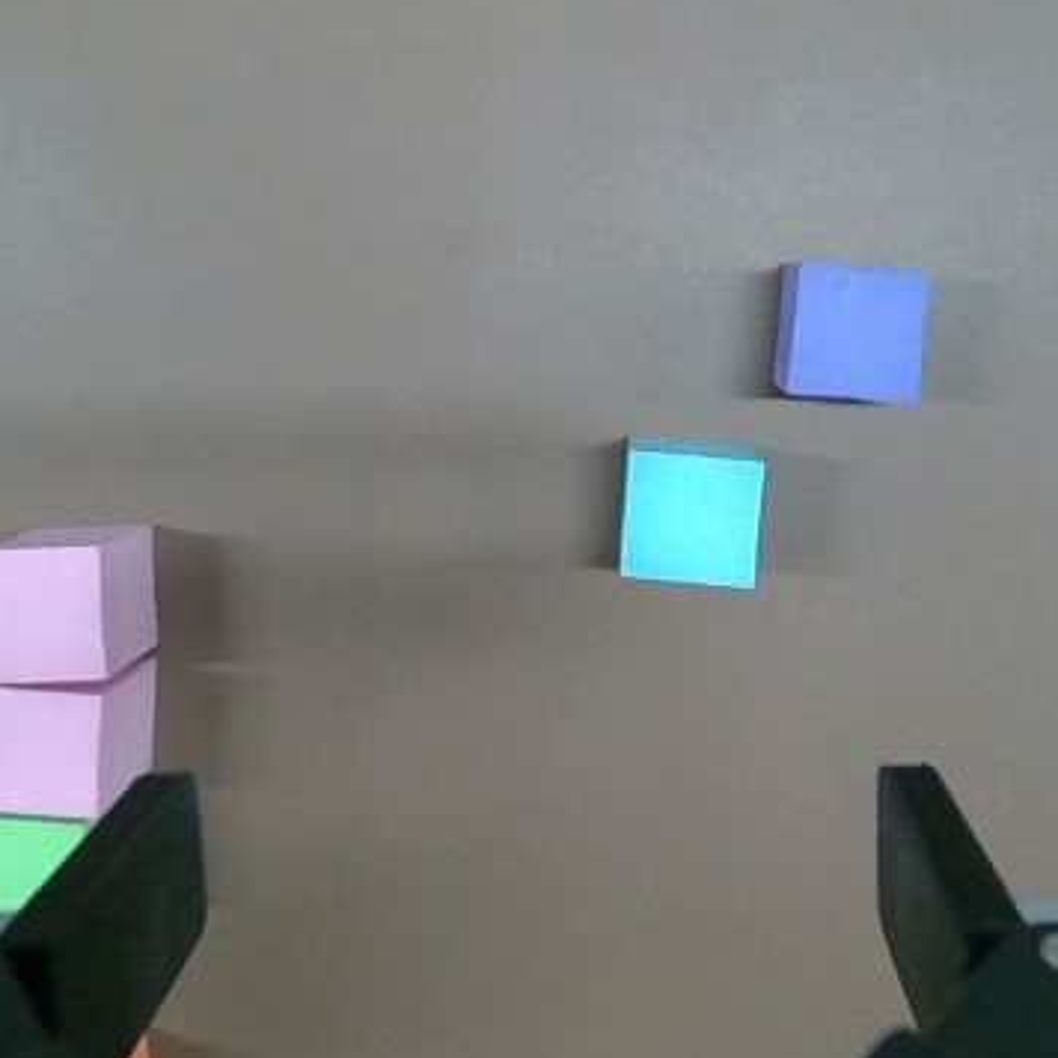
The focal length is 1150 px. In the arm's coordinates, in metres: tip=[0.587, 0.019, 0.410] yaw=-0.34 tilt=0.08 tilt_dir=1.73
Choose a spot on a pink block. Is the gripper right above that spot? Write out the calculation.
Pink block: pixel (66, 592)
Spot straight below the gripper: (621, 449)
Offset right in the picture ≈ -0.253 m
Offset up in the picture ≈ -0.056 m
Picture right, in the arm's axes = (cos(yaw), sin(yaw)) = (cos(-0.34), sin(-0.34)) = (0.943, -0.333)
Picture up, in the arm's axes = (-sin(yaw), cos(yaw)) = (0.333, 0.943)
Move = offset right · picture right + offset up · picture up = -0.253 · (0.943, -0.333) + (-0.056) · (0.333, 0.943) = (-0.257, 0.031) m
Goal = tip + move = (0.587, 0.019) + (-0.257, 0.031) = (0.330, 0.050) m
Distance to move = √((-0.257)² + 0.031²) = 0.259 m
Lined up (within 0.02 m)? 0.259 ≥ 0.02, so no
